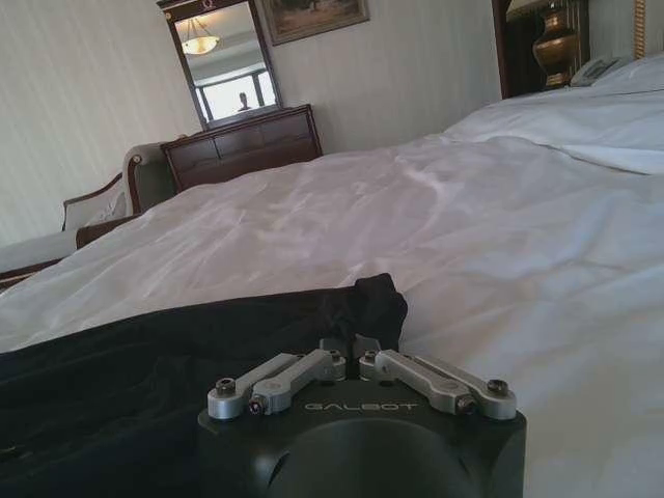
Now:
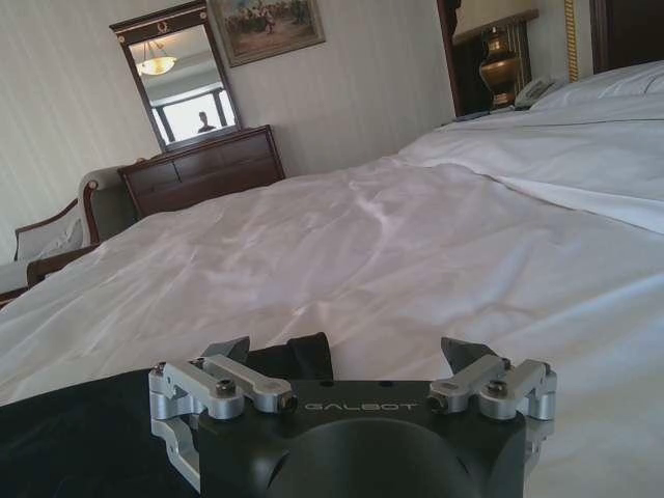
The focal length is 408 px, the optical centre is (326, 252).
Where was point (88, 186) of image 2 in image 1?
[132, 160]
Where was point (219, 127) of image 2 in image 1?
[258, 107]
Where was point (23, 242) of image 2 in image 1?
[70, 213]
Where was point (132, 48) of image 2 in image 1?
[177, 25]
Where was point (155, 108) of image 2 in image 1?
[197, 88]
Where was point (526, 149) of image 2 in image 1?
[596, 117]
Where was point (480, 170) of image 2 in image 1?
[542, 141]
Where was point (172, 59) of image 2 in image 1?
[215, 39]
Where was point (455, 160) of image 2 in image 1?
[513, 132]
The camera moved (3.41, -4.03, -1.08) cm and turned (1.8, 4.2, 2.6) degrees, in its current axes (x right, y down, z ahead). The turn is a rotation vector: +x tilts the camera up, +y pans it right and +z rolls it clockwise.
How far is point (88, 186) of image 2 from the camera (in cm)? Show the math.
In image 1: (132, 160)
Lens distortion: small
Corrected for the turn = (132, 160) rotated by (-1.8, -4.2, -2.6) degrees = (91, 180)
Shift in y = 180 - 186 = -6 px, too small to triangulate
Depth by eye ≈ 269.9 cm
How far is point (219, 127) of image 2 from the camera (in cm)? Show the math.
In image 1: (258, 107)
Lens distortion: small
Corrected for the turn = (258, 107) rotated by (-1.8, -4.2, -2.6) degrees = (221, 123)
Shift in y = 123 - 127 = -4 px, too small to triangulate
Depth by eye ≈ 332.6 cm
